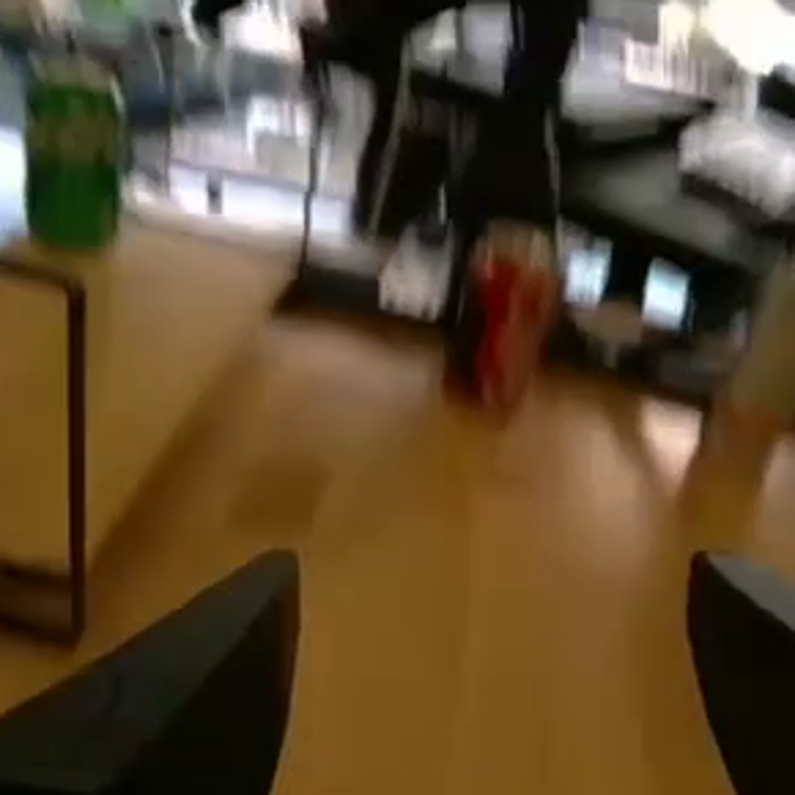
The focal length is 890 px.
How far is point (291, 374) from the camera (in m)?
0.648
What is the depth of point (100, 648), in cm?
40.0
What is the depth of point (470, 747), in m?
0.397
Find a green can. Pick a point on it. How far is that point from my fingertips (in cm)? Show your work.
Where the fingertips would meet: pixel (490, 586), depth ~ 11.0 cm
Green can: pixel (75, 138), depth ~ 59.4 cm
Forward = object depth - fingertip depth = 59.4 - 11.0 = 48.4 cm
Right of the fingertips ~ -23.4 cm
Down from the fingertips ~ -21.6 cm
Distance = sqrt(forward**2 + right**2 + down**2) = sqrt(48.4**2 + (-23.4)**2 + (-21.6)**2) = 57.9 cm
